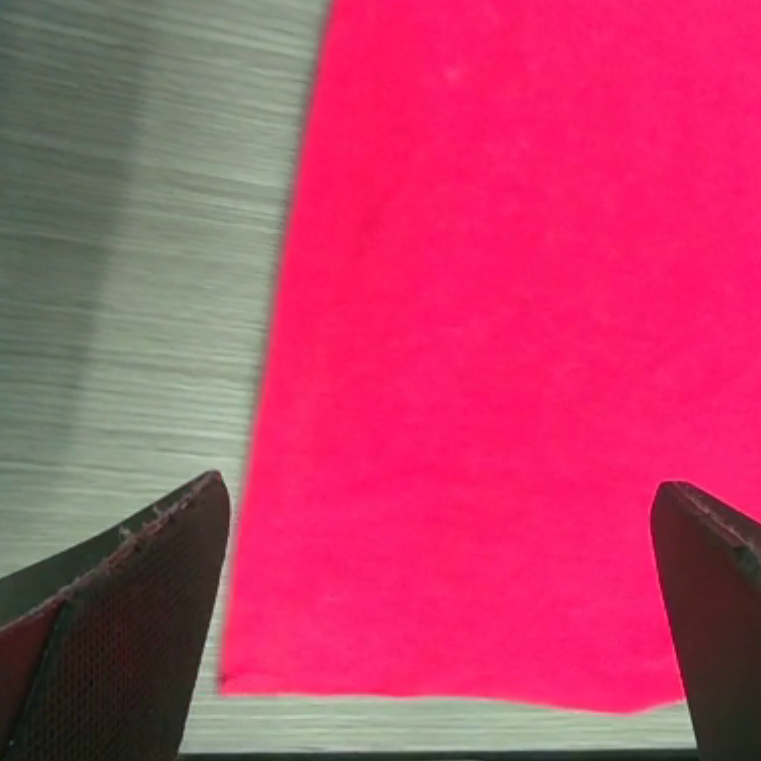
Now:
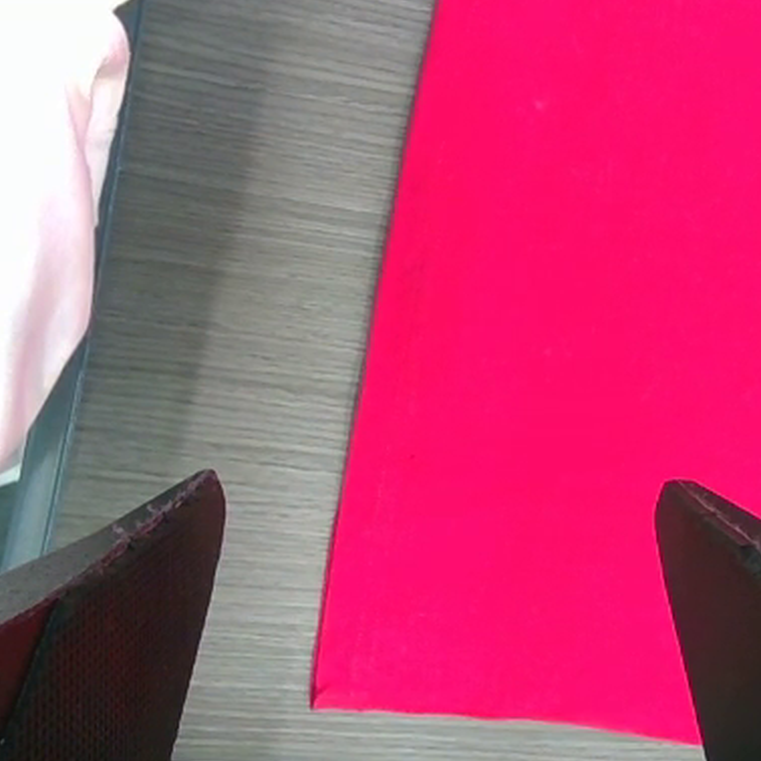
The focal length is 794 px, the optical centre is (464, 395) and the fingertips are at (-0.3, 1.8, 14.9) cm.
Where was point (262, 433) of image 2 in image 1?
[159, 418]
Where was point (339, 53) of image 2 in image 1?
[232, 11]
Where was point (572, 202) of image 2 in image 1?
[486, 178]
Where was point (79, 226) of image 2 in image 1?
out of view
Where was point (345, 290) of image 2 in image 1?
[245, 269]
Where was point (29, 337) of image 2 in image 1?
out of view
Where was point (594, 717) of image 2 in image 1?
[507, 690]
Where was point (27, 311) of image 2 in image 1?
out of view
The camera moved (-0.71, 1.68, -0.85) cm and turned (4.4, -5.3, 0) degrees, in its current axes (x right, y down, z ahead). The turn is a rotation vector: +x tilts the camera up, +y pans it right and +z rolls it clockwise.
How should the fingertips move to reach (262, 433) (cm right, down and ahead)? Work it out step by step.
Match in image 1: (159, 418)
Lens distortion: small
Corrected for the turn = (159, 418) rotated by (-4.4, 5.3, 0) degrees = (239, 478)
Disparity in y = 478 − 433 = 45 px
Pixels from centre = 478 − 395 = 83 px
Depth = (focal length × move down − pixels from centre × move ahead) ÷ disparity = (794 × 1.68 − 83 × (-0.85)) ÷ 45 = (1333.92 − (-70.55)) ÷ 45 = 1404.47 ÷ 45 = 31.2 cm
Right of the camera = (x − centre x) × depth ÷ focal length = (262 − 464) × 31.2 ÷ 794 = -7.9 cm
Down from the camera = (y − centre y) × depth ÷ focal length = (433 − 395) × 31.2 ÷ 794 = 1.5 cm
Offset = (right, down, depth) − fingertips = (-7.9, 1.5, 31.2) − (-0.3, 1.8, 14.9) = (-7.6, -0.3, 16.3) cm
If I closed now, would that point be between the fingertips? no
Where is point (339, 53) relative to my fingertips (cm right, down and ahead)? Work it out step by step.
Match in image 1: (232, 11)
Lens distortion: small
Corrected for the turn = (232, 11) rotated by (-4.4, 5.3, 0) degrees = (316, 91)
Disparity in y = 91 − 53 = 38 px
Pixels from centre = 91 − 395 = -304 px
Depth = (focal length × move down − pixels from centre × move ahead) ÷ disparity = (794 × 1.68 − (-304) × (-0.85)) ÷ 38 = (1333.92 − 258.4) ÷ 38 = 1075.52 ÷ 38 = 28.3 cm
Right of the camera = (x − centre x) × depth ÷ focal length = (339 − 464) × 28.3 ÷ 794 = -4.5 cm
Down from the camera = (y − centre y) × depth ÷ focal length = (53 − 395) × 28.3 ÷ 794 = -12.2 cm
Offset = (right, down, depth) − fingertips = (-4.5, -12.2, 28.3) − (-0.3, 1.8, 14.9) = (-4.2, -14.0, 13.4) cm
If I closed now, would that point be between the fingertips? no
